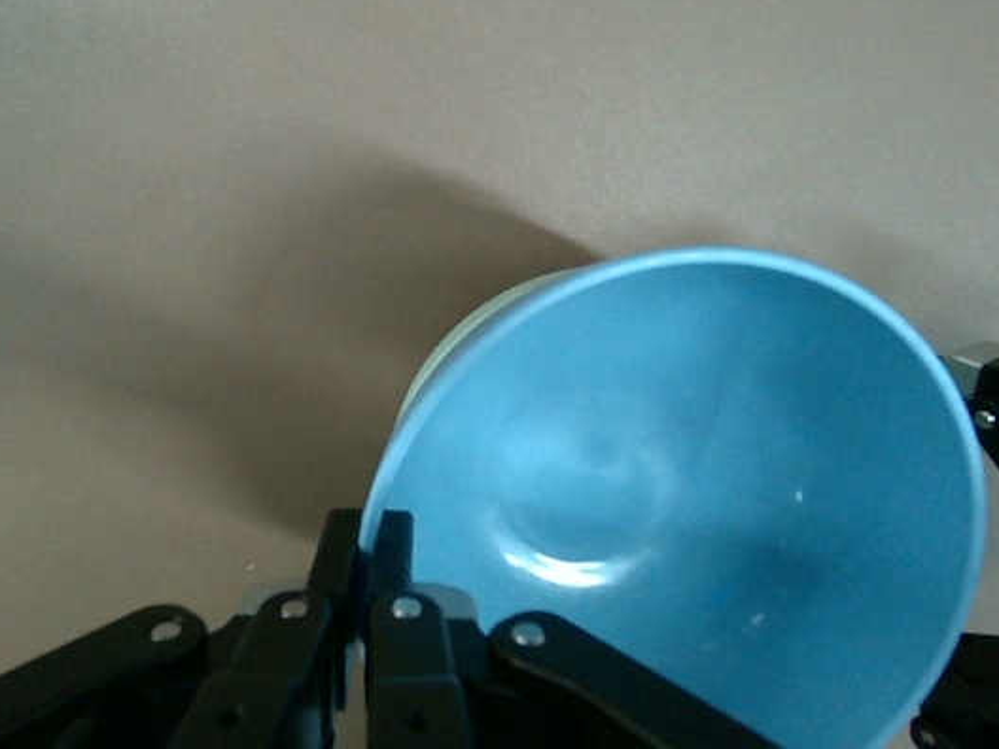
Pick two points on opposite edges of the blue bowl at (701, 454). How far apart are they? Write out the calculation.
Real span ≈ 12.2 cm
Opposite edges: (431, 362), (977, 575)
Apparent span = sqrt((977 - 431)^2 + (575 - 362)^2) = 586 px
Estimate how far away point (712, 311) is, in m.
0.175
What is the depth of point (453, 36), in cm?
22.7
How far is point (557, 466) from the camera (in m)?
0.202
